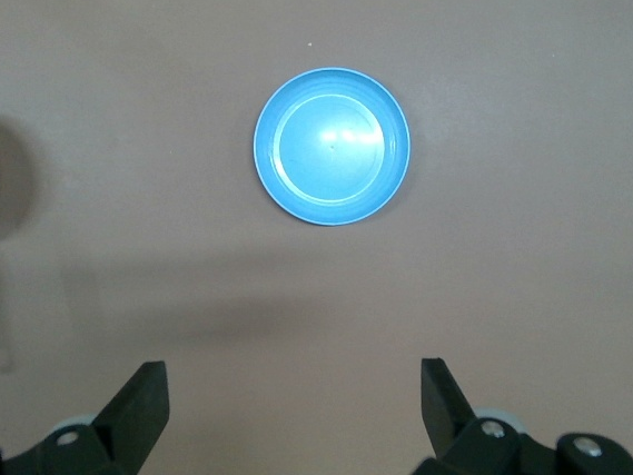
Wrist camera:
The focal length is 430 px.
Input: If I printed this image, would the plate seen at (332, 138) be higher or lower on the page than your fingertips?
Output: Higher.
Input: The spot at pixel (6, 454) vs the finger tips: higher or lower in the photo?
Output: Lower.
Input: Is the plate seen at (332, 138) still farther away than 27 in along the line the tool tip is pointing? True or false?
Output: False.
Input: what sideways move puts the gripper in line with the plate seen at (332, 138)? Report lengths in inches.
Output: Right by 1.0 in.
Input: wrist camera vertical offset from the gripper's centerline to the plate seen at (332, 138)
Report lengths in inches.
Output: Up by 4.1 in.
